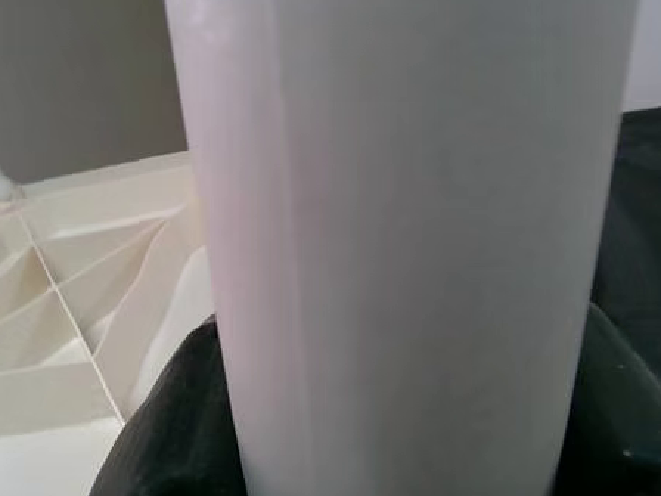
> distance camera pixel <341, 386>
The depth is 5.3 centimetres.
> Which is farther away in this picture, pixel <148, 434> or pixel <2, 275>?
Looks like pixel <2, 275>.
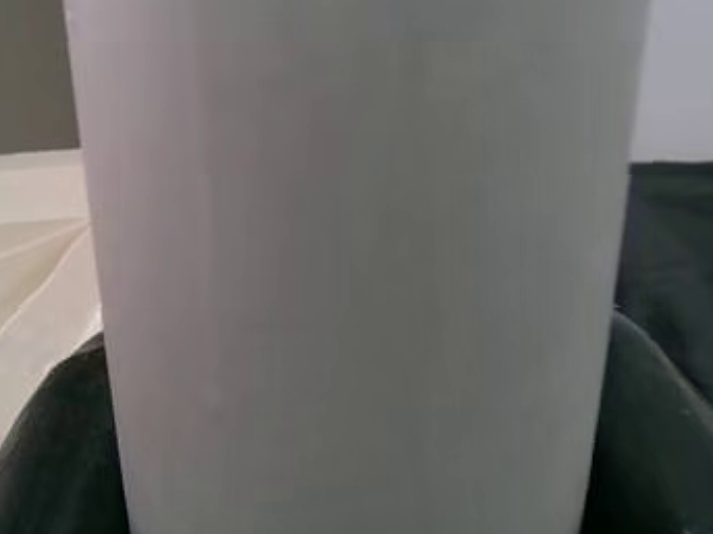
> distance camera pixel <150, 337>
The depth is 5.6 centimetres.
> Which is farther away in this picture, pixel <46, 304> or pixel <94, 489>?
Looks like pixel <46, 304>.
